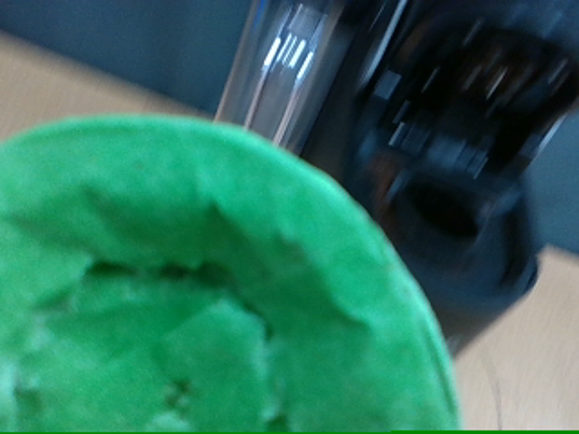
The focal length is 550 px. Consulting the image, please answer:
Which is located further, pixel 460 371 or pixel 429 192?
pixel 460 371

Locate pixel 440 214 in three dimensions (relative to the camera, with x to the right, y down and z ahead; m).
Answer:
(0.079, -0.001, 0.307)

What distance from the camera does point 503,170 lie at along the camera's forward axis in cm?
33.6

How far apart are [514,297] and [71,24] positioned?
1.895 ft

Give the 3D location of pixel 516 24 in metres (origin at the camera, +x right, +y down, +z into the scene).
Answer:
(0.107, -0.094, 0.274)

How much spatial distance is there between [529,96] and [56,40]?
0.558m

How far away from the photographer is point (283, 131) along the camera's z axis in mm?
377

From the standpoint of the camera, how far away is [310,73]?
0.388m

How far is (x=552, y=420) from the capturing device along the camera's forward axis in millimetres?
589

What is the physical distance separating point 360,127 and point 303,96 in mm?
100

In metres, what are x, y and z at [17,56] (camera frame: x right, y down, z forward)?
(-0.328, -0.186, 0.650)

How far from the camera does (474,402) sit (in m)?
0.567

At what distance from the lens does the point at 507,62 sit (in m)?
0.287

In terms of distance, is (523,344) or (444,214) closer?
(444,214)

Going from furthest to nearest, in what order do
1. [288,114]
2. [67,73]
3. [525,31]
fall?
[67,73]
[288,114]
[525,31]

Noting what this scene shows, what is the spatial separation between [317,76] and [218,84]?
308mm

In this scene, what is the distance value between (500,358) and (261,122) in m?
0.413

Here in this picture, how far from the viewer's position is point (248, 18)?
0.374 meters

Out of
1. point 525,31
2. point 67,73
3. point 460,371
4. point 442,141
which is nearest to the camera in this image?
point 525,31

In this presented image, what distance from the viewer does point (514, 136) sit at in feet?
1.055

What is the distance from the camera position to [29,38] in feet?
2.153

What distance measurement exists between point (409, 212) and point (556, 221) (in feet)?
1.851

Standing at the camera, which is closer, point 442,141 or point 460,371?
point 442,141
